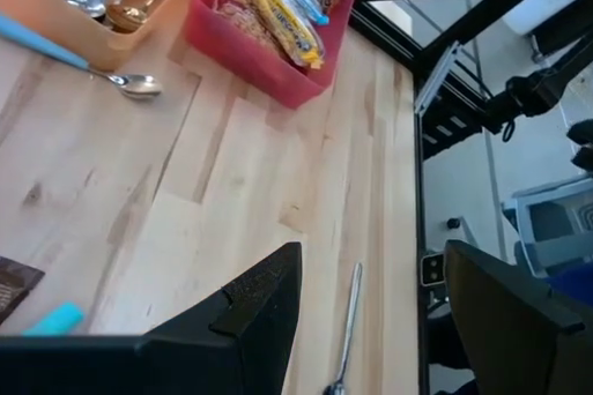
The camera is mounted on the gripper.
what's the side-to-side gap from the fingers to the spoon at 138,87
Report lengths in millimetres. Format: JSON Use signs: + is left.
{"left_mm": 219}
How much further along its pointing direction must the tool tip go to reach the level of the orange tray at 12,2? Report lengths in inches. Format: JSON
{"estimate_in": 10.6}
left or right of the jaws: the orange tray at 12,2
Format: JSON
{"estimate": "left"}
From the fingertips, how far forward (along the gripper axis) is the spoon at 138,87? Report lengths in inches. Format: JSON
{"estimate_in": 11.7}
